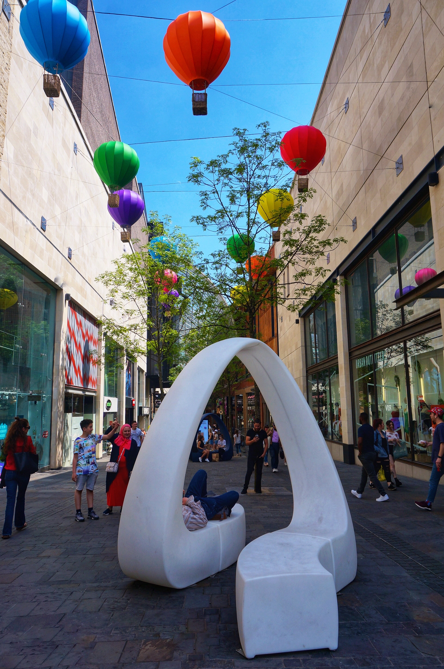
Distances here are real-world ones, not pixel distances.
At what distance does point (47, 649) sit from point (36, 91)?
15846 millimetres

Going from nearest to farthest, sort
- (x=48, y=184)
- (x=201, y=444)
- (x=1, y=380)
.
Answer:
1. (x=1, y=380)
2. (x=48, y=184)
3. (x=201, y=444)

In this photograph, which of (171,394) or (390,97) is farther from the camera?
(390,97)

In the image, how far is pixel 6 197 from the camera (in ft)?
41.7

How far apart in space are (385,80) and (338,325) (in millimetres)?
8525

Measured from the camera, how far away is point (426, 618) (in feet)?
13.1

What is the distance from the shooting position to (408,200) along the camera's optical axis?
39.8 feet

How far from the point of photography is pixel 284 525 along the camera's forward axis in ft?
24.2

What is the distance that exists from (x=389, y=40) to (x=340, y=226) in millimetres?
6209

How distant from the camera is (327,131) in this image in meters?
19.8

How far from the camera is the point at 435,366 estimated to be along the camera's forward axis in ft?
36.3

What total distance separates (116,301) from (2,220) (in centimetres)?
1572

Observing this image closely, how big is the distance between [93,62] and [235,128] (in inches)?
666

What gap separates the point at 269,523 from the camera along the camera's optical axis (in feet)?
24.7

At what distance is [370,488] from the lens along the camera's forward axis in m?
11.0

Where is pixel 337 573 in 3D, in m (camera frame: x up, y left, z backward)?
(-2.39, -1.16, -4.64)

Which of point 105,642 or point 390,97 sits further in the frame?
point 390,97

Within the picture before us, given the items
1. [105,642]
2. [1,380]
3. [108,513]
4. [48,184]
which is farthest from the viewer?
[48,184]

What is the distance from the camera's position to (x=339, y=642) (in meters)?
3.63

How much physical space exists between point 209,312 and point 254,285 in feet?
9.16

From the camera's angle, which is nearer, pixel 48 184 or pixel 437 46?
pixel 437 46

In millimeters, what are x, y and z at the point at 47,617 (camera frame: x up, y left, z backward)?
(-2521, 1560, -4137)

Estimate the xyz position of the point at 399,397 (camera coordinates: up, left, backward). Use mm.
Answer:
(-1791, -5025, -13156)
